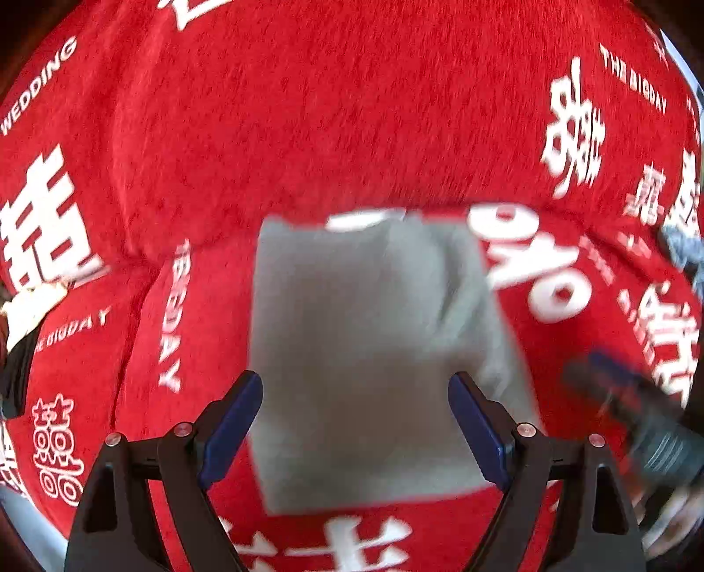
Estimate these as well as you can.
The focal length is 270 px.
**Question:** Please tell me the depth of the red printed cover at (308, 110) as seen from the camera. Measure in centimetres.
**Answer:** 20.6 centimetres

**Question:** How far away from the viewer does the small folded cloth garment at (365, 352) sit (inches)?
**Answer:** 8.9 inches

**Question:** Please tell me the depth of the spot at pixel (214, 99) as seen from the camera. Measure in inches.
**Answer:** 7.1 inches

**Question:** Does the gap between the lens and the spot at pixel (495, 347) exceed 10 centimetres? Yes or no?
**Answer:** yes

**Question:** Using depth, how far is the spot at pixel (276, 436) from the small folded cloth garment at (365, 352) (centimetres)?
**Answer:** 10.2 centimetres

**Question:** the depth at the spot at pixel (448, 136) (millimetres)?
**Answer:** 235 millimetres

